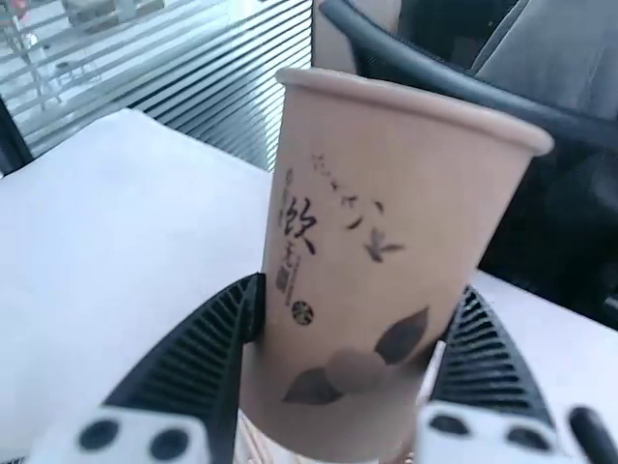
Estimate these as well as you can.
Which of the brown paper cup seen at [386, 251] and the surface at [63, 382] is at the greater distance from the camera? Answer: Probably the surface at [63, 382].
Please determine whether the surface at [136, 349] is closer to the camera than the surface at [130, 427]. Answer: no
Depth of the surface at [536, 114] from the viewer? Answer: I'd say 0.474 metres.
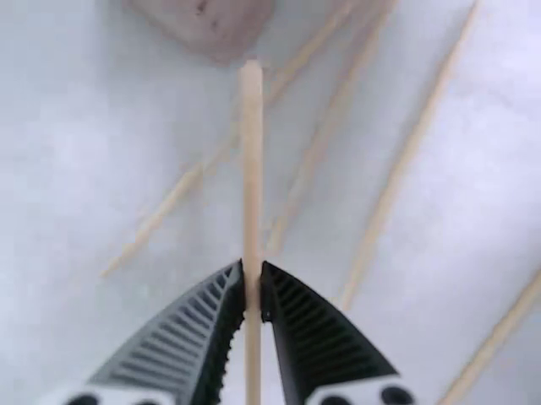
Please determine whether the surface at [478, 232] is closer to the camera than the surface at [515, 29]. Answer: no
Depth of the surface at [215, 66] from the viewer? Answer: I'd say 0.154 metres.
